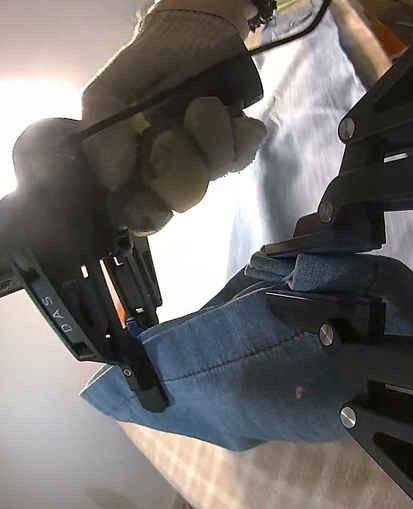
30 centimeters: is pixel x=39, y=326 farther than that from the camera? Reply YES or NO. YES.
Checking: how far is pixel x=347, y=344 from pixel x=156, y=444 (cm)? 40.9
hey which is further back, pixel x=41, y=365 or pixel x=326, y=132 pixel x=41, y=365
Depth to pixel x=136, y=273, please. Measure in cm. 15.7
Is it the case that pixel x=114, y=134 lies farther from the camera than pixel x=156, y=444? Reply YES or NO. NO.
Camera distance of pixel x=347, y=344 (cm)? 6.5
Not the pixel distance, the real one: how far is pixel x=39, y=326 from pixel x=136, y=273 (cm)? 52.6
